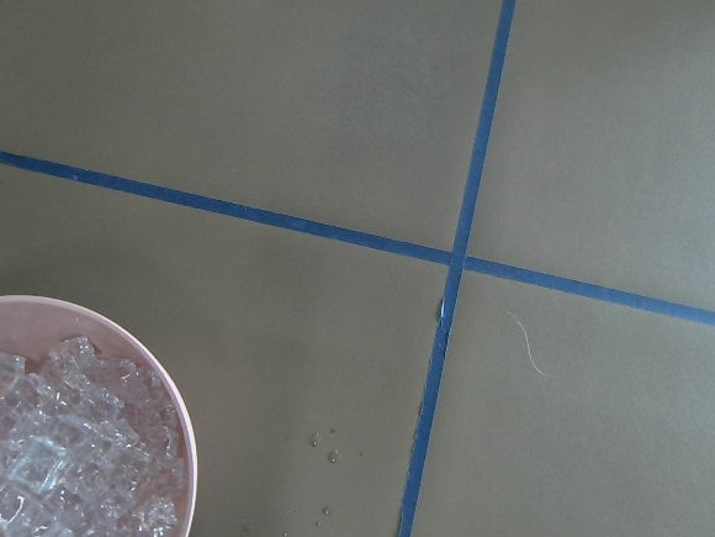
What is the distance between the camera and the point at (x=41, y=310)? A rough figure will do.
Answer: 32 centimetres.
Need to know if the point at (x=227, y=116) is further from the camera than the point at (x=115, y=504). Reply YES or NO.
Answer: YES.
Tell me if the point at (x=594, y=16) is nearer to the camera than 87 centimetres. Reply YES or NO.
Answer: YES.
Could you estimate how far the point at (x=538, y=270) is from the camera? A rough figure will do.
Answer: 43 centimetres.
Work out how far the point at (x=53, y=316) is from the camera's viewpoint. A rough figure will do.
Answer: 33 centimetres.
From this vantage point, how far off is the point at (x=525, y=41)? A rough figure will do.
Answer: 45 centimetres.
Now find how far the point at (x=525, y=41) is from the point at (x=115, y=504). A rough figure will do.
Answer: 44 centimetres.
